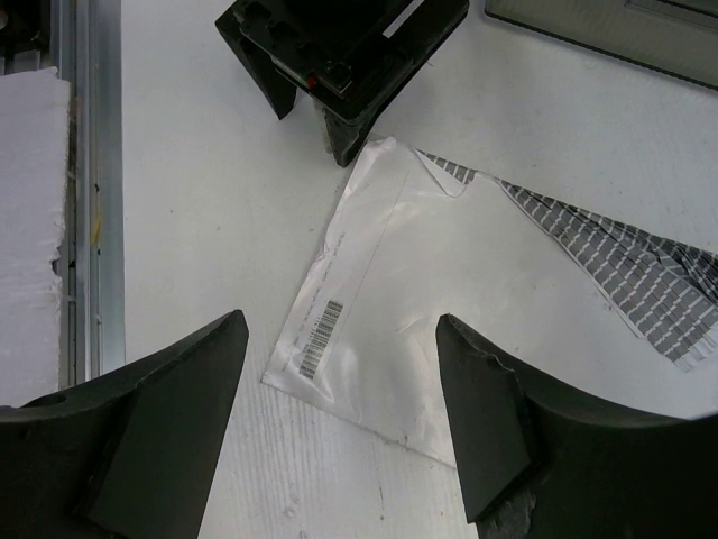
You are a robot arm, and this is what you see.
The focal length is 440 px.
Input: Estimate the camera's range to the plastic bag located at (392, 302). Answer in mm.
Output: 284 millimeters
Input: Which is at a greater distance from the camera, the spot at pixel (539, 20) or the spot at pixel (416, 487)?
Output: The spot at pixel (539, 20)
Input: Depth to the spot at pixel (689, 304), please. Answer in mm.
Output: 268 millimeters
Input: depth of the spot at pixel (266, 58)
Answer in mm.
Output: 269 millimeters
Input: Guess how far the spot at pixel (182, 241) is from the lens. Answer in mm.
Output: 307 millimeters
